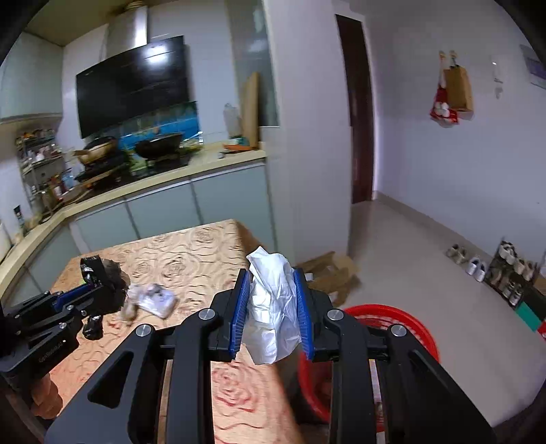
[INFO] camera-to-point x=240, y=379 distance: 21.2 centimetres
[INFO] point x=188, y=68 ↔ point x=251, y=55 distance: 58.2 centimetres
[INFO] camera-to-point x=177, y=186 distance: 93.2 centimetres
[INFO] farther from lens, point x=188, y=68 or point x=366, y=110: point x=366, y=110
